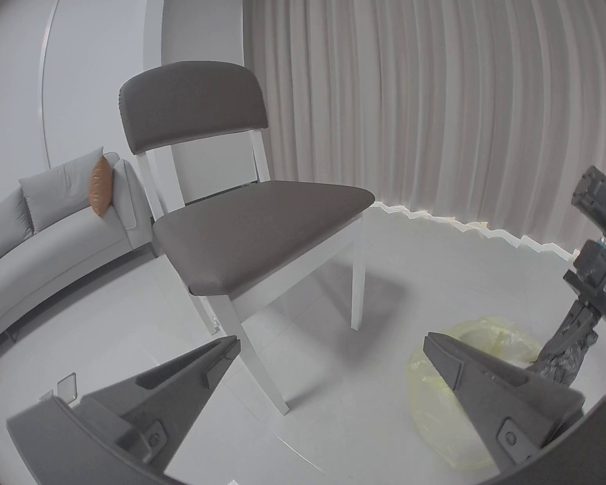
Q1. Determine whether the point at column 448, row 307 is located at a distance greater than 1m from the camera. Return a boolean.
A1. false

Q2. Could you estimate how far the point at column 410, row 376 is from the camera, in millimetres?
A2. about 274mm

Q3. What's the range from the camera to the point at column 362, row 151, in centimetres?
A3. about 142.2cm

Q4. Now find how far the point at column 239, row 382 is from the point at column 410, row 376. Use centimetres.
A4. about 45.8cm

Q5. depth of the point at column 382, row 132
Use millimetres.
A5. about 1302mm

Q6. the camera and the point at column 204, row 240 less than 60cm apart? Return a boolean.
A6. true

